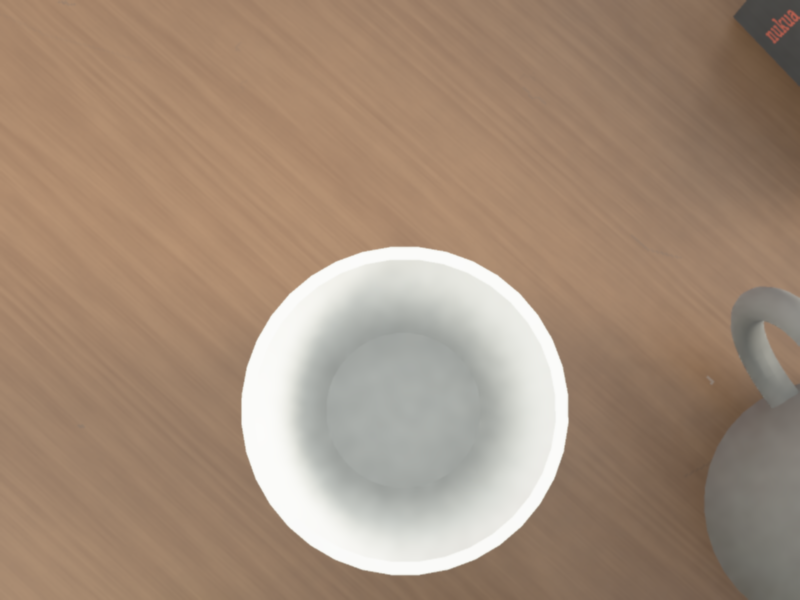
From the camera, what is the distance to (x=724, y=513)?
399 mm

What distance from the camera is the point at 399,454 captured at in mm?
423

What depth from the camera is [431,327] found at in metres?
0.409

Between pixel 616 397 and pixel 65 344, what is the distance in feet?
0.610

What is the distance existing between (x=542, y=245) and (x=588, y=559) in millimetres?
106

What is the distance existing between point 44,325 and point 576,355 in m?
0.179

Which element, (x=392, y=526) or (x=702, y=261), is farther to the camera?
(x=702, y=261)

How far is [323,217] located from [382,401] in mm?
66

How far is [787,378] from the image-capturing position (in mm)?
401

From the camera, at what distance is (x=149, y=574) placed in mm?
424

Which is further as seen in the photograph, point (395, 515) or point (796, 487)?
point (395, 515)

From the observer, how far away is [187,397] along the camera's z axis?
1.407 ft

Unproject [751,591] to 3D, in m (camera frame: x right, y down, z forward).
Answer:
(0.110, 0.091, 0.400)

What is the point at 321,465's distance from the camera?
38.6cm

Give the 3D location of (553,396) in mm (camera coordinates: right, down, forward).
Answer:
(39, 24, 324)

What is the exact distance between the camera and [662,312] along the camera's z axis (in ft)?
1.416

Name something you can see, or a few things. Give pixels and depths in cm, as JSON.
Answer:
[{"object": "cup", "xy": [404, 410], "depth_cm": 42.5}]
